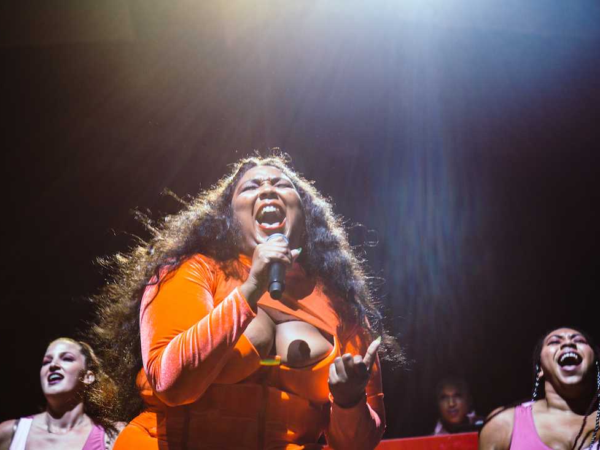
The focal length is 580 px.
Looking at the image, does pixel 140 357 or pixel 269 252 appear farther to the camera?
pixel 140 357

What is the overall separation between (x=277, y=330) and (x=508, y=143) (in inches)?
93.1

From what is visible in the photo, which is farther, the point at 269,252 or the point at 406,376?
the point at 406,376

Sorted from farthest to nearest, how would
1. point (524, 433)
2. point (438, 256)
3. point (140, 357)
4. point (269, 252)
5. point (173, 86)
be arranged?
point (438, 256) > point (173, 86) > point (524, 433) > point (140, 357) > point (269, 252)

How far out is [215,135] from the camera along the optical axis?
301cm

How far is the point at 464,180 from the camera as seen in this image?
11.4ft

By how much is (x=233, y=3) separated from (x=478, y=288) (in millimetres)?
2258

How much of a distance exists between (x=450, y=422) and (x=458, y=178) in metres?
1.62

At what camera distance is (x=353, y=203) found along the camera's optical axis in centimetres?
318

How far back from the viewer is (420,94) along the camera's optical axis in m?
3.23

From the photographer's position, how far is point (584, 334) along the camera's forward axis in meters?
2.59

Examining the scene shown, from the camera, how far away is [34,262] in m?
3.05

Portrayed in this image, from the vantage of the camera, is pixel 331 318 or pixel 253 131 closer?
pixel 331 318

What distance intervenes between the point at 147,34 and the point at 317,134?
1000 millimetres

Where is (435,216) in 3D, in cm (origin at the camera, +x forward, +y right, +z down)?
(347, 81, -5)

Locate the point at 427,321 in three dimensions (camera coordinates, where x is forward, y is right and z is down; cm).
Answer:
(366, 80, 61)

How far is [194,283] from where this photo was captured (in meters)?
1.65

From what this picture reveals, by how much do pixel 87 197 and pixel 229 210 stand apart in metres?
1.34

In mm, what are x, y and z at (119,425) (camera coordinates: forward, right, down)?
(2571, -806, 896)

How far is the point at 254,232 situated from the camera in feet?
6.16

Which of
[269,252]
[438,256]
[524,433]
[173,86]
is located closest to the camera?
[269,252]

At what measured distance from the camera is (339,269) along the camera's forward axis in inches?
82.6

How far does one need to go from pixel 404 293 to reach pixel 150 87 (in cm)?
188
